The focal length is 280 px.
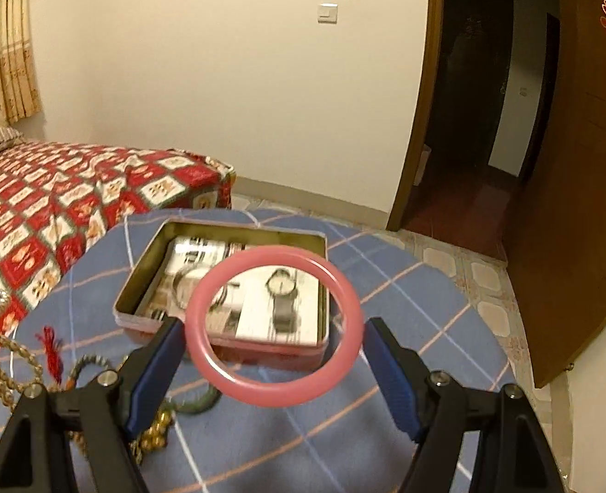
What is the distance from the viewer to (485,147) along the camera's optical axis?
2.374m

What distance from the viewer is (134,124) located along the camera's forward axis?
1558mm

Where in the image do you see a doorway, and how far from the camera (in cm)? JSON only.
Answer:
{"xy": [478, 93], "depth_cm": 207.8}

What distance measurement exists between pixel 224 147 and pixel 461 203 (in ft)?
5.748

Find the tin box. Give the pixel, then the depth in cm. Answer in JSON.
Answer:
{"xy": [132, 305], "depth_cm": 24.7}

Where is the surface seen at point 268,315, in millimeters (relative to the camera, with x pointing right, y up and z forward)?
(-36, -72, 290)

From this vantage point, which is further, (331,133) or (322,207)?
(322,207)

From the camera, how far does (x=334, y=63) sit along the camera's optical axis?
1083mm

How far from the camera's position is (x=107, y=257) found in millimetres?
314

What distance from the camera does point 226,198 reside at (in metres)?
0.633

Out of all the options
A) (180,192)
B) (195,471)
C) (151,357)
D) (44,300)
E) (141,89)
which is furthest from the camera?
(141,89)

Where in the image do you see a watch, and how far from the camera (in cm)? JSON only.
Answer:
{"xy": [281, 297], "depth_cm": 30.2}

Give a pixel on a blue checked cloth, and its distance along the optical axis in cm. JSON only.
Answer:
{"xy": [348, 447], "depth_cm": 18.8}

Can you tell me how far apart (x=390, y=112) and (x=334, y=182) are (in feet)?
1.576

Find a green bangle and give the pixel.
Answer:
[200,403]

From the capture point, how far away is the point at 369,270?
34.8cm

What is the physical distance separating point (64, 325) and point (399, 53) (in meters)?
1.383

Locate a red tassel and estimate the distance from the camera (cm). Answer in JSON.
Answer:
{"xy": [51, 348], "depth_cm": 19.5}

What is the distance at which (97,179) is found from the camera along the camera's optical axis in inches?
18.45

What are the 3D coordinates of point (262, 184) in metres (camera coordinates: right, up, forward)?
(-0.227, 0.354, 1.587)

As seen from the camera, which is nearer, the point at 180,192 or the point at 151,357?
the point at 151,357

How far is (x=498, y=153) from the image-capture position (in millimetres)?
2364

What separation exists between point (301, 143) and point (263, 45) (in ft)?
1.800
